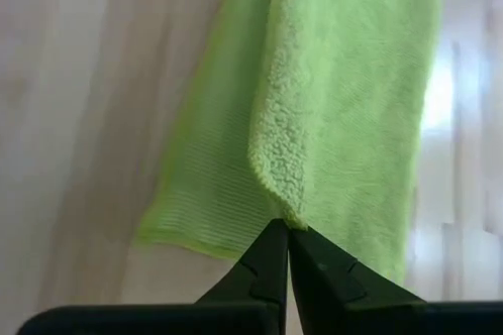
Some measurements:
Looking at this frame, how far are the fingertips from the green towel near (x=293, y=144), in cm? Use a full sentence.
The distance separating the green towel near (x=293, y=144) from the fingertips is 3.5 cm.
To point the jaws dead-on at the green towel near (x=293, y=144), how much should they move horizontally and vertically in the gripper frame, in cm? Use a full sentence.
To center the green towel near (x=293, y=144) on the tool axis, the gripper moves 0.1 cm right and 2.3 cm up.
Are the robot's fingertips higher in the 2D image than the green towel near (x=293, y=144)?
No.
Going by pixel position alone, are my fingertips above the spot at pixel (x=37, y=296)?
Yes.
